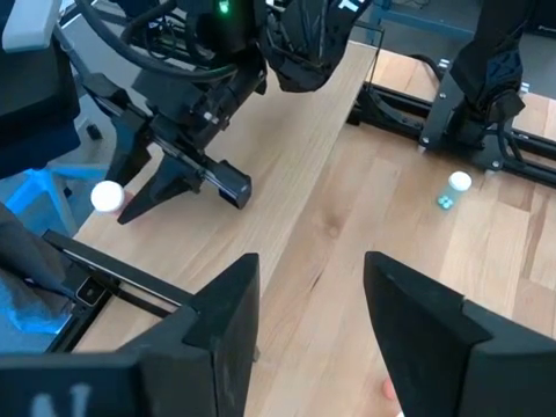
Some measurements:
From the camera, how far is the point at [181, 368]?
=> 0.044 m.
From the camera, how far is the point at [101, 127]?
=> 1.728 m.
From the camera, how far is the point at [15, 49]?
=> 0.788 m.
